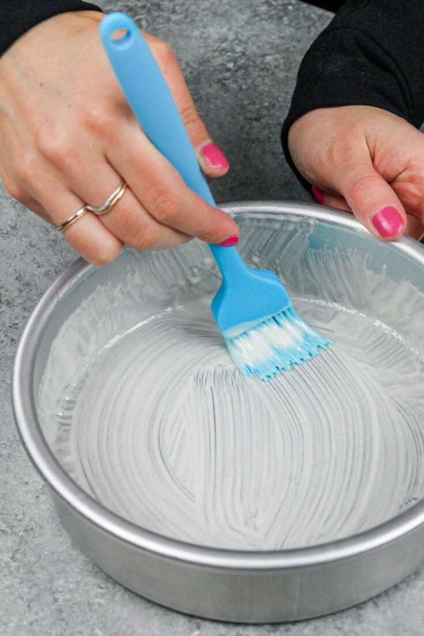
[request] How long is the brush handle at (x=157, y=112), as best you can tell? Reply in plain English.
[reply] It measures roughly 4.2 inches.
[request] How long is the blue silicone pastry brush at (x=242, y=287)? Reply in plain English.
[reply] 7.5 inches.
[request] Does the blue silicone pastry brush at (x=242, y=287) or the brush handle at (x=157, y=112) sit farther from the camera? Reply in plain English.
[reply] It would be the blue silicone pastry brush.
